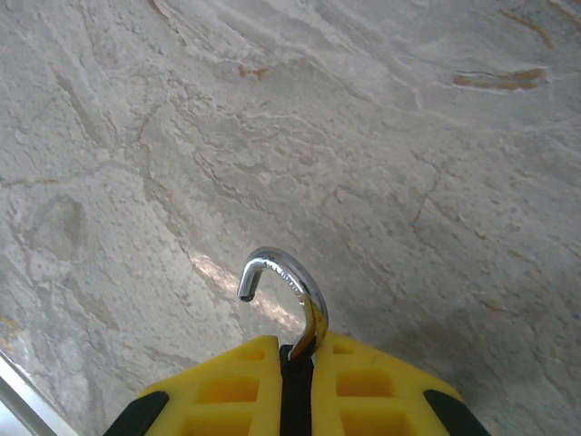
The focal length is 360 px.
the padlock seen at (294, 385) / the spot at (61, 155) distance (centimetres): 15
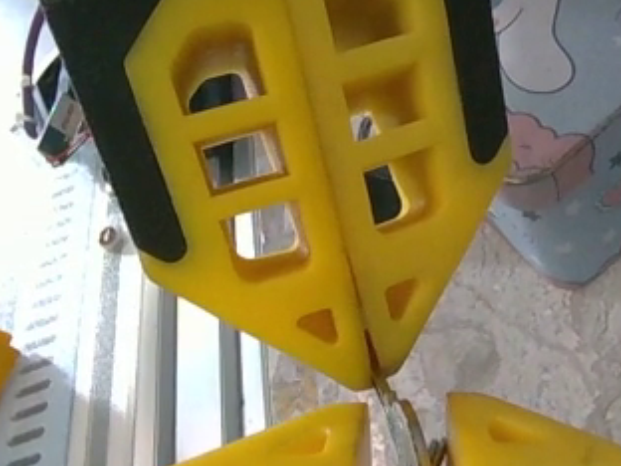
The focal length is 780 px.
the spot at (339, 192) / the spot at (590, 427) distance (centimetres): 18
